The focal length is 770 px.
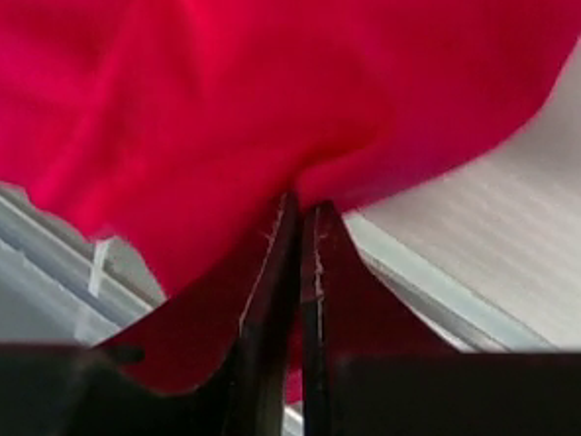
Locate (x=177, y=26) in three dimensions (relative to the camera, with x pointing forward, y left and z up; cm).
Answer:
(17.4, 2.6, 4.4)

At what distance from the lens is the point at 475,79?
0.502ft

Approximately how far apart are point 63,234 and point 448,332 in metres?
0.14

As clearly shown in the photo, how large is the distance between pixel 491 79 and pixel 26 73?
0.357 ft

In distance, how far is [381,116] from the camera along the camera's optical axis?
0.16 metres

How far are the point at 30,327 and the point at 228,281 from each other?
25.4 centimetres

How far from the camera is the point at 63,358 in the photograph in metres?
0.04

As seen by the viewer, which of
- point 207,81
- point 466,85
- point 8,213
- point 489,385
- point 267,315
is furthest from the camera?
point 8,213

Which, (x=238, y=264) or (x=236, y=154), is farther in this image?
(x=236, y=154)

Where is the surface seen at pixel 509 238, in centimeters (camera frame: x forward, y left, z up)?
(18.6, -5.3, -0.5)

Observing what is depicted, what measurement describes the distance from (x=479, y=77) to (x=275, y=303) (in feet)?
0.27

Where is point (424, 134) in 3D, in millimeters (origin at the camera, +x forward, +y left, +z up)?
(160, -28, 18)

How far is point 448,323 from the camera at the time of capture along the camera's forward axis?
0.22 m

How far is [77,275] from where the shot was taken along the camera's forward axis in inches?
11.61

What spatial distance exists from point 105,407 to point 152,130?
14.6 cm

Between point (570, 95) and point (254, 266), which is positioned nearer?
point (254, 266)

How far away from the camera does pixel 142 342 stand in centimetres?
8.0

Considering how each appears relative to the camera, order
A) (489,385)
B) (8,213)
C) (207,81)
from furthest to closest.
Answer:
1. (8,213)
2. (207,81)
3. (489,385)

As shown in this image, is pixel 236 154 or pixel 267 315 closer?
pixel 267 315

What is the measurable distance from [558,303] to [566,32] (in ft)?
0.24

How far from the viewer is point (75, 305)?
0.998ft

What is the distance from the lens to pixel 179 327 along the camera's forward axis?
8.6 cm

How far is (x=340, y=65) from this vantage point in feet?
0.54
